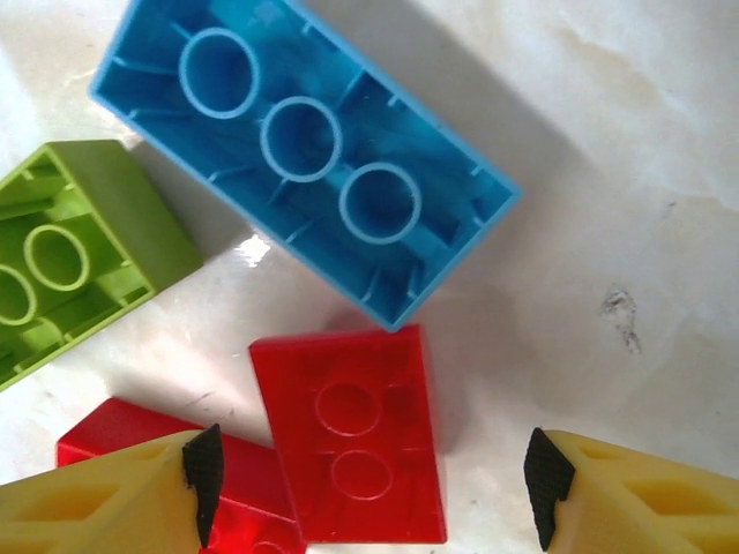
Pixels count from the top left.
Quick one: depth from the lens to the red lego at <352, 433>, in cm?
9 cm

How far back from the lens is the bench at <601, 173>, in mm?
87 mm

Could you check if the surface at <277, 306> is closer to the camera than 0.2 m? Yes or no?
yes

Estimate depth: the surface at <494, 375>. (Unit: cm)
10 cm

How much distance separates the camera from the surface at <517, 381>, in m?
0.10 m

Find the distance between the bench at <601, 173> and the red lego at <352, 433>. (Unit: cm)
7 cm

